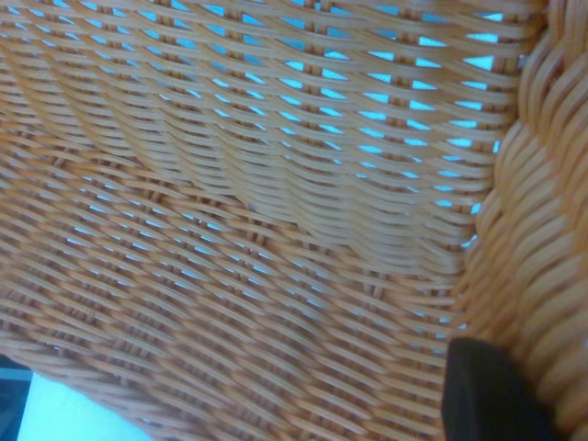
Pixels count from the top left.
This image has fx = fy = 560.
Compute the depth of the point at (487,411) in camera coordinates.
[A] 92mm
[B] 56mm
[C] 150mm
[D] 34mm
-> A
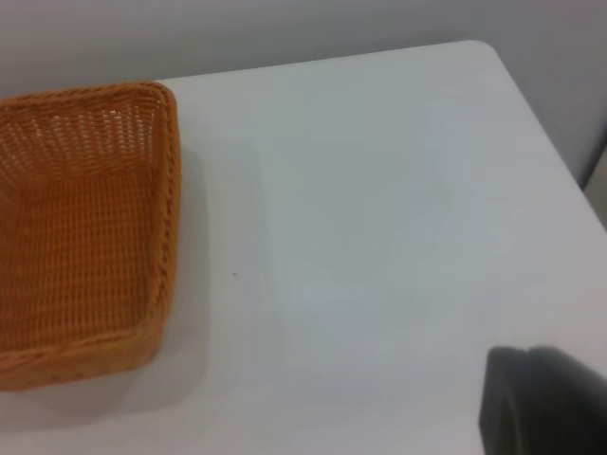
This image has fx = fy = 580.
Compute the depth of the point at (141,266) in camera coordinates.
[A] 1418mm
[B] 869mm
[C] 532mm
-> C
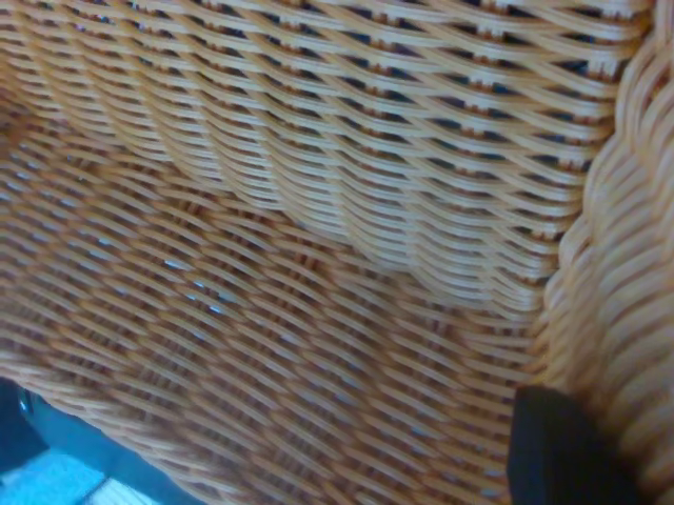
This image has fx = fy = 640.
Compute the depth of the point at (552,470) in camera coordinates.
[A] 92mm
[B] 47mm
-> A
